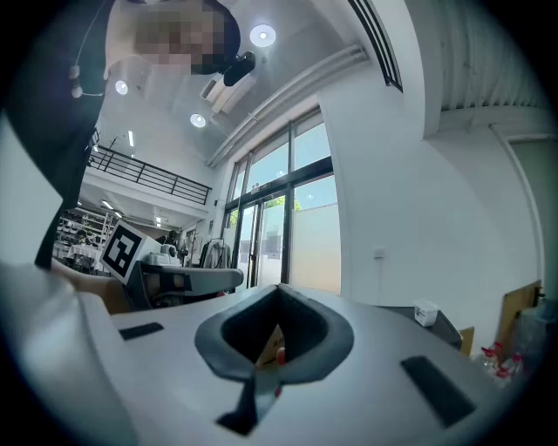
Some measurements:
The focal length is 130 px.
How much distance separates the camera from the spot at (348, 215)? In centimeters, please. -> 128.7
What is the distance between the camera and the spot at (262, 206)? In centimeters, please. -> 282.8
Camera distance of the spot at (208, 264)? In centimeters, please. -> 270.1
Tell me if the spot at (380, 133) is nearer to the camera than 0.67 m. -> No
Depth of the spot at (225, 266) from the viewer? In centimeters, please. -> 288.6
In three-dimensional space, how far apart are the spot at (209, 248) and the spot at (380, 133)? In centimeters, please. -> 368.1
